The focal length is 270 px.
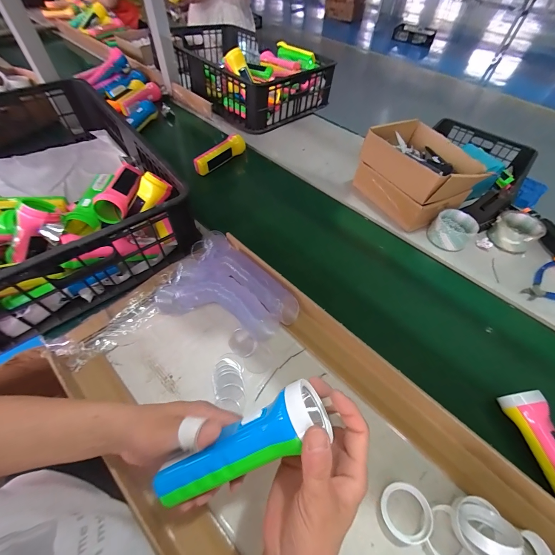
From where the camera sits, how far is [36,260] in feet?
1.171

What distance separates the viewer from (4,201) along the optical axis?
1.782ft

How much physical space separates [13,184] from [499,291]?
1112mm

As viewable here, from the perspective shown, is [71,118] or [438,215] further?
[71,118]

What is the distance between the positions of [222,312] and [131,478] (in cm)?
24.4

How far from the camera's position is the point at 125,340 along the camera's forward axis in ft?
1.439

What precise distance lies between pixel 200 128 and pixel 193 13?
671mm

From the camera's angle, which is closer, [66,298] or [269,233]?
[66,298]

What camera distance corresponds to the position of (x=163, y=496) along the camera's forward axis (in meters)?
0.234

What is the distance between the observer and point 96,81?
0.967 metres

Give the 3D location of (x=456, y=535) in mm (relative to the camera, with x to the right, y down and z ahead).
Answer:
(209, 301, 315)

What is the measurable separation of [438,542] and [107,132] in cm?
103.7

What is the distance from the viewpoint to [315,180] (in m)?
0.732

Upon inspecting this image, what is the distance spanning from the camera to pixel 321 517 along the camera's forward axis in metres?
0.183

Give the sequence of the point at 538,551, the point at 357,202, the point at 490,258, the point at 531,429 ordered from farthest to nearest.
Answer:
1. the point at 357,202
2. the point at 490,258
3. the point at 531,429
4. the point at 538,551

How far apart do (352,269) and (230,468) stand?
0.513 metres

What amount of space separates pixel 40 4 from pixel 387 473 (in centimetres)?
275.5

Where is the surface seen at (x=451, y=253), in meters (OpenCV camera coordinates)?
(0.384, -0.054, 0.593)

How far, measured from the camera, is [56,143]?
740mm

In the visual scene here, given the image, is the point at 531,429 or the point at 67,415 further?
the point at 531,429

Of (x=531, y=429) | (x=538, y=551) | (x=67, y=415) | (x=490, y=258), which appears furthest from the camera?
(x=490, y=258)

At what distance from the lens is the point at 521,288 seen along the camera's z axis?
0.545 meters

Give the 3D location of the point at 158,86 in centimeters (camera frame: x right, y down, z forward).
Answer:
(-42.6, -68.1, 96.0)
